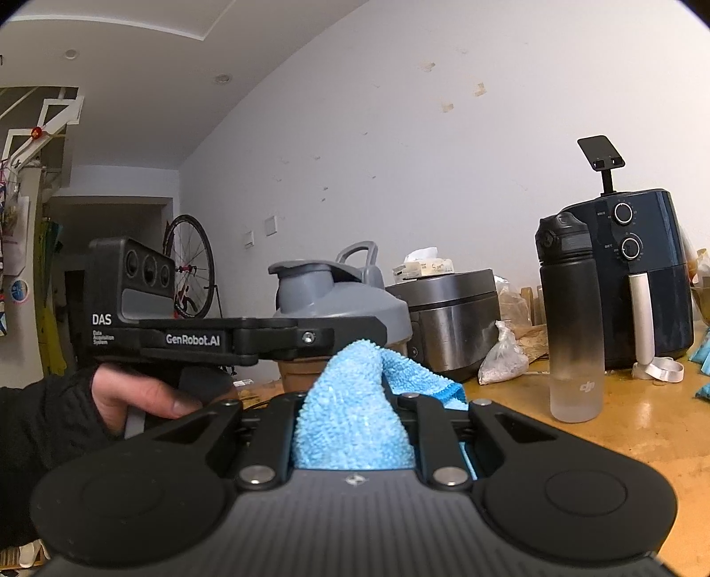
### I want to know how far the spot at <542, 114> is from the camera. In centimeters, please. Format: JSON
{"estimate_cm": 79.3}

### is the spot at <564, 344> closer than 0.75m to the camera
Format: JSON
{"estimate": true}

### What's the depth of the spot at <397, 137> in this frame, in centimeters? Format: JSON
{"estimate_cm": 115.3}

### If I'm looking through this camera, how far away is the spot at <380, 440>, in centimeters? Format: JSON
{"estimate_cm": 7.6}

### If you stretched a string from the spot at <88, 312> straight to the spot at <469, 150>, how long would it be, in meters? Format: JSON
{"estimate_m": 1.117}

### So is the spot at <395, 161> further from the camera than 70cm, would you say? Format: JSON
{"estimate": true}

